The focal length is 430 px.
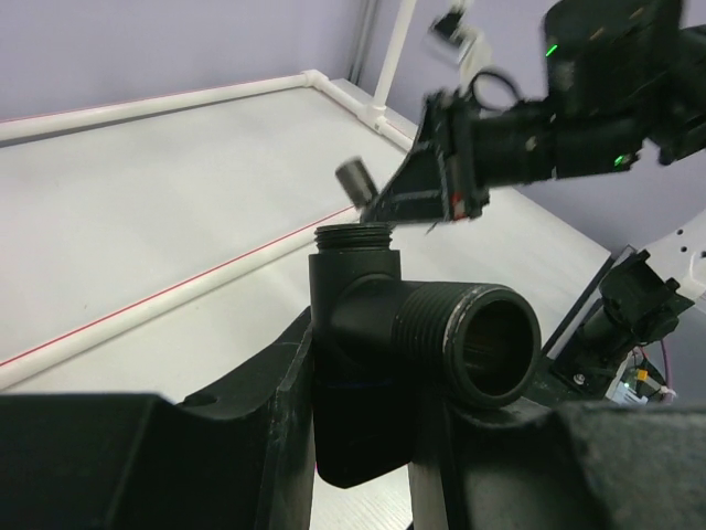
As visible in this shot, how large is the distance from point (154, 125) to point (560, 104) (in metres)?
0.66

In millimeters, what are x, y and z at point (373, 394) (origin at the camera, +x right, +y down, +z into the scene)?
(3, 23, 78)

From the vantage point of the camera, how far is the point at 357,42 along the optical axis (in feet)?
3.35

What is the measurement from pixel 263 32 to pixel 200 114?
215 mm

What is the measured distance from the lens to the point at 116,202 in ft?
1.89

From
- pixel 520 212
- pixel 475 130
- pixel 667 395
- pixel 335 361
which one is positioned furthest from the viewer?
pixel 520 212

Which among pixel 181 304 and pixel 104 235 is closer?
pixel 181 304

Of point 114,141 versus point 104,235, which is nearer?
point 104,235

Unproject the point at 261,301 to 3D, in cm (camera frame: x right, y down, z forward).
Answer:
(-11.6, 4.4, 51.8)

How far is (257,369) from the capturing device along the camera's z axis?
0.09m

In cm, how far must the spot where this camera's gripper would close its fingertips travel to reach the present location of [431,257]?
51.6

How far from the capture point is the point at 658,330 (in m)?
0.49

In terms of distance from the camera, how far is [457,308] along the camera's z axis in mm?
76

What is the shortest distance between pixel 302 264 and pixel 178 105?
1.363 feet

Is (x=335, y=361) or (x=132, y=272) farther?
(x=132, y=272)

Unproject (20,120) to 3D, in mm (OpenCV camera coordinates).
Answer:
(-483, -207, 609)

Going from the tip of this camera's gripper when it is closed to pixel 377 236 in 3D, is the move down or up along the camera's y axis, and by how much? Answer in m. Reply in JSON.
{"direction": "up", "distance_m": 0.026}

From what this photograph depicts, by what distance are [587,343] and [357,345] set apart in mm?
573

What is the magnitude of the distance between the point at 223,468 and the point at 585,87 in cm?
29.2

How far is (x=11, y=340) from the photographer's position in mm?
413

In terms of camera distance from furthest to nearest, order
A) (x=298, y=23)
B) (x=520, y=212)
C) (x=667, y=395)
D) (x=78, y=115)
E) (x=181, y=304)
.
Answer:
1. (x=298, y=23)
2. (x=520, y=212)
3. (x=78, y=115)
4. (x=667, y=395)
5. (x=181, y=304)

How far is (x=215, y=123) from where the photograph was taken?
764mm

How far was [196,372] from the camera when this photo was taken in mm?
436

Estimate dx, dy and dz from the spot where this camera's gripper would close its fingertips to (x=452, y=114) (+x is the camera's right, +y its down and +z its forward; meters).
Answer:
(0.069, -0.131, 0.169)

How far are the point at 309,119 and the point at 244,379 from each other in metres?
0.84

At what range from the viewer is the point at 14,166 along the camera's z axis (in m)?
0.57

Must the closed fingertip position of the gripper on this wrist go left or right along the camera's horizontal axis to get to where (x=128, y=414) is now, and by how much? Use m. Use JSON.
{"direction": "left", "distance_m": 0.019}
